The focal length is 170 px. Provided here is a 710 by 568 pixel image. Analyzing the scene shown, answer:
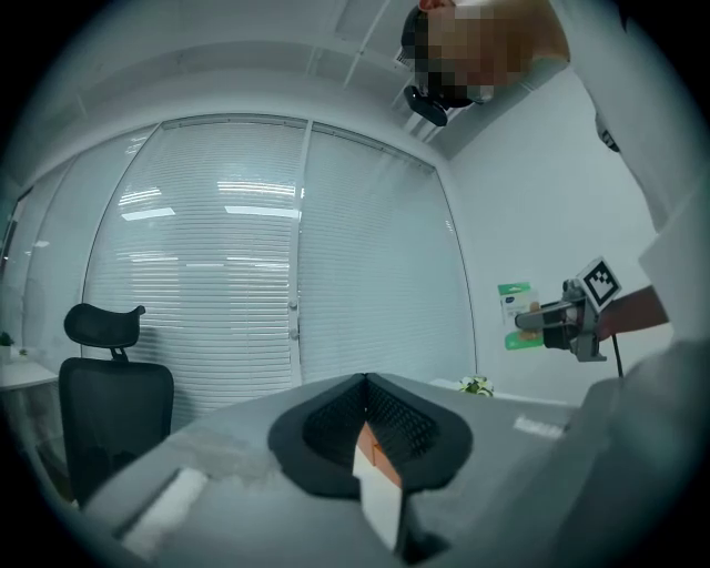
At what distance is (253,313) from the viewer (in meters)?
0.538

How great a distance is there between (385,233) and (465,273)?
627mm

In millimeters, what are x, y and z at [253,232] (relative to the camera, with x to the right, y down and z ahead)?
(-403, -204, 578)

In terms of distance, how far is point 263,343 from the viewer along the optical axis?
0.533 meters

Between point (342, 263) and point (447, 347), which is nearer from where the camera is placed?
point (342, 263)

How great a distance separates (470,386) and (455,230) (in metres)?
0.994

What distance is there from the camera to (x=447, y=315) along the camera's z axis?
2.842 ft

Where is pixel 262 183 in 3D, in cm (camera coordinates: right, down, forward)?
(-41.7, -44.7, 61.7)

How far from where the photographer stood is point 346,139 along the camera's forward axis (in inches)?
33.48

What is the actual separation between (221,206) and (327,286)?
0.559 m

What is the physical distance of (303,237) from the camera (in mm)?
653

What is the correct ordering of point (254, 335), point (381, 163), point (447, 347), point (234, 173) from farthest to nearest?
1. point (381, 163)
2. point (447, 347)
3. point (234, 173)
4. point (254, 335)

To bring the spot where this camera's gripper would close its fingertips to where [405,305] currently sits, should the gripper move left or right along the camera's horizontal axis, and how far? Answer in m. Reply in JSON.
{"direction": "right", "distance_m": 0.223}

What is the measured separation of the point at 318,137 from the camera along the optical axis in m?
0.779

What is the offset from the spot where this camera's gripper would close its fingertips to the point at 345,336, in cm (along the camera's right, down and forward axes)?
(-5.3, 15.4, 53.7)

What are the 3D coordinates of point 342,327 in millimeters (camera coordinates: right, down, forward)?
(-58, 172, 649)

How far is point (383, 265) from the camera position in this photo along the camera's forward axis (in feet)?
2.510

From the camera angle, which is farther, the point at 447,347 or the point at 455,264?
the point at 455,264

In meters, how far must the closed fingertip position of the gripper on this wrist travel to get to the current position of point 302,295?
0.549

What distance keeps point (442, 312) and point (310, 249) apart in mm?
747

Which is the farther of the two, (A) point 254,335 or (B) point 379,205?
(B) point 379,205

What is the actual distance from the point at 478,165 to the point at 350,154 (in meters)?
0.970

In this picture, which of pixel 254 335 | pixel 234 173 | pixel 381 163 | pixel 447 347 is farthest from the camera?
pixel 381 163

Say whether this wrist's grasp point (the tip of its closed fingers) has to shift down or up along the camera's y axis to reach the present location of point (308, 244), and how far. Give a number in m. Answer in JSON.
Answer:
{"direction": "up", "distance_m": 0.217}

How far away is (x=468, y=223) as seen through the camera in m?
1.067

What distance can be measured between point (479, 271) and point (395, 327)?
76.9cm

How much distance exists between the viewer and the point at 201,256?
487 mm
